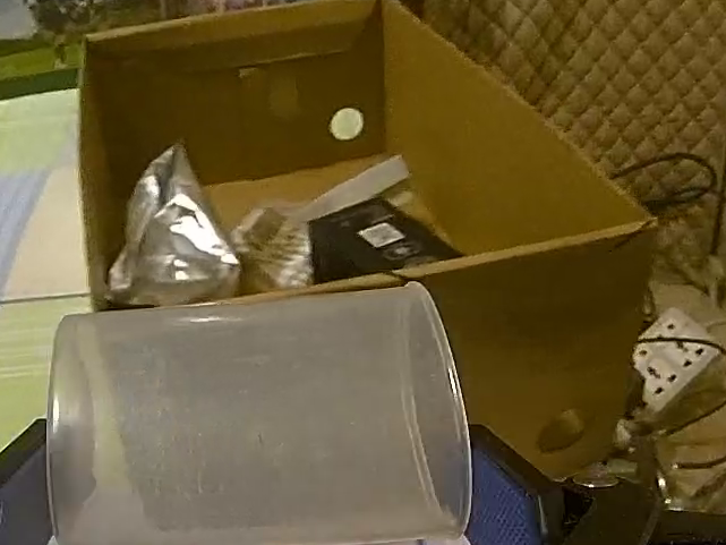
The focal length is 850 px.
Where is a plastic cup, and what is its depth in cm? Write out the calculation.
Pixel: (257, 433)
Opposite edges: (47, 448), (464, 407)
Size in pixels = √((464 - 47)² + (448 - 407)²) = 419 px
Real size ≈ 6.3 cm
Distance from the camera = focal length × real size / size in pixels = 850 × 6.3 / 419 = 12.8 cm
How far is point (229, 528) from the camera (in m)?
0.12
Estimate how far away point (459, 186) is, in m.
0.49
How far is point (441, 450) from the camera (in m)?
0.12
